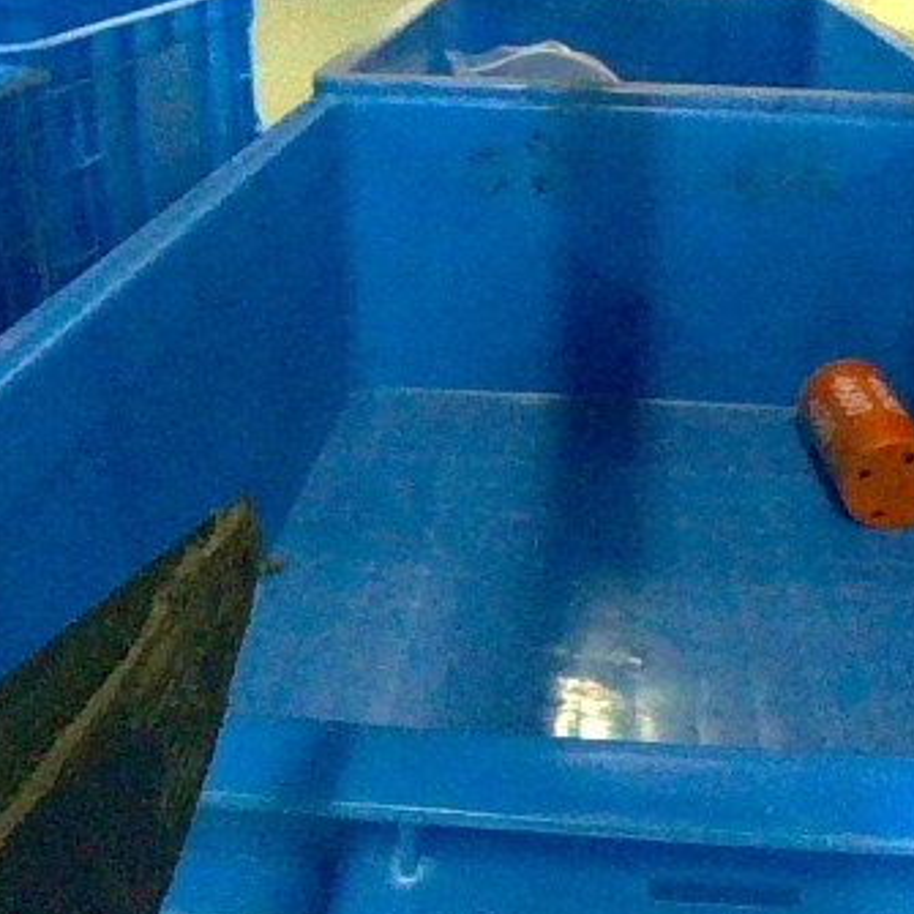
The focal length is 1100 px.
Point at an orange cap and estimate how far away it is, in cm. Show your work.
Position in the image: (888, 470)
Edges: (826, 473), (910, 417)
Size in pixels = sqrt((910 - 826)^2 + (473 - 417)^2) = 101 px
Physical size: about 4.3 cm
Depth = focal length * physical size / size in pixels = 1100 * 4.3 / 101 = 46.8 cm
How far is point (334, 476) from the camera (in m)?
0.50
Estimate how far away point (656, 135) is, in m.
0.53
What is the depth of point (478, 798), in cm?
14.8
